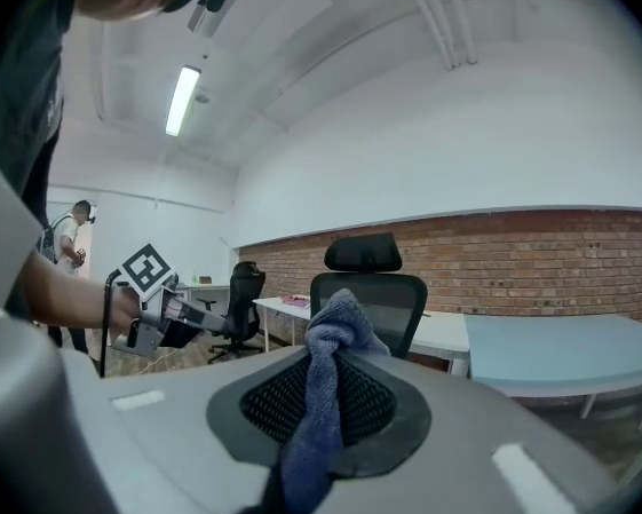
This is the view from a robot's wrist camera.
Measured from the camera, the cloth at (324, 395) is 8.9 cm away.
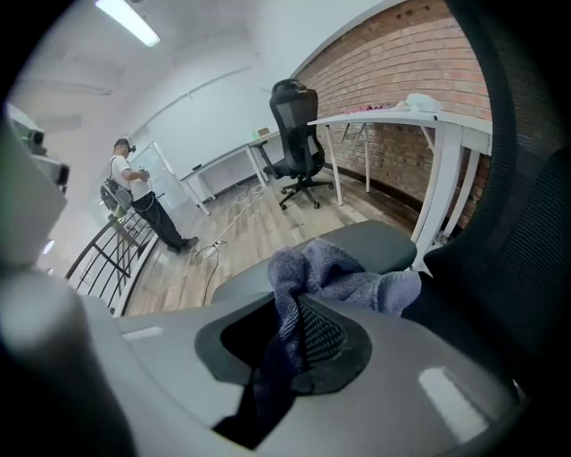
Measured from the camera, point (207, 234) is 165.8 cm away.
